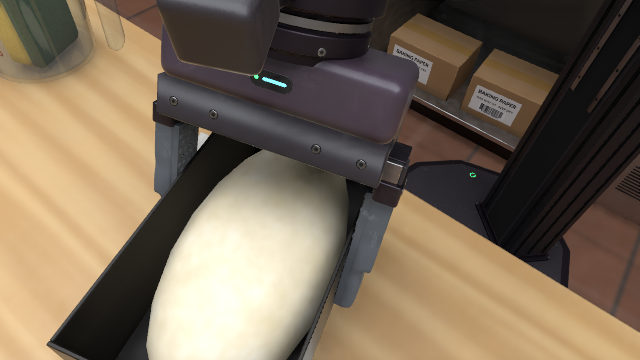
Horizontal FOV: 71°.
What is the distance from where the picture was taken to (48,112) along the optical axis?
0.414 m

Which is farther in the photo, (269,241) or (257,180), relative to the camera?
(257,180)

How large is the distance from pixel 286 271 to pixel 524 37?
2.090m

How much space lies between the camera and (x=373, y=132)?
0.600 feet

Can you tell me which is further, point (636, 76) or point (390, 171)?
point (636, 76)

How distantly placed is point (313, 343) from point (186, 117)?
0.124m

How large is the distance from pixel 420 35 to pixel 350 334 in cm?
152.2

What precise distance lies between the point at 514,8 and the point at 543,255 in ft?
4.193

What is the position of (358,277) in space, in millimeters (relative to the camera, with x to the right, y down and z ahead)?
(20, 51, 236)

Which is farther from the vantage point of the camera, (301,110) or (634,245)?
(634,245)

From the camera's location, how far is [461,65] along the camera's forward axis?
155.5 centimetres

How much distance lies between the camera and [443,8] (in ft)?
6.830

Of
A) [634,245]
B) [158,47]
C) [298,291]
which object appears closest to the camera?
[298,291]

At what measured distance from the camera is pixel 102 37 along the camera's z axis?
0.490 metres

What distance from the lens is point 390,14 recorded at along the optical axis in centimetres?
170.3

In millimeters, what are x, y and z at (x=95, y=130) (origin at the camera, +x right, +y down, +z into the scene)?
(-202, -45, 404)

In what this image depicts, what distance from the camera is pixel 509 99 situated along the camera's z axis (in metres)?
1.500

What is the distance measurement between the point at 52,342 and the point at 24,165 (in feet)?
0.806

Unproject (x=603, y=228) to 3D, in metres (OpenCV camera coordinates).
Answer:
(0.950, 0.163, 1.501)

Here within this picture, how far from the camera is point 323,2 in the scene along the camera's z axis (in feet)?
0.527

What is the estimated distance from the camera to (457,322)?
1.035 feet

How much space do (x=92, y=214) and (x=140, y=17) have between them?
1.994 metres

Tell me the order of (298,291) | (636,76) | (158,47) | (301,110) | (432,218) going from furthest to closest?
1. (636,76)
2. (158,47)
3. (432,218)
4. (298,291)
5. (301,110)
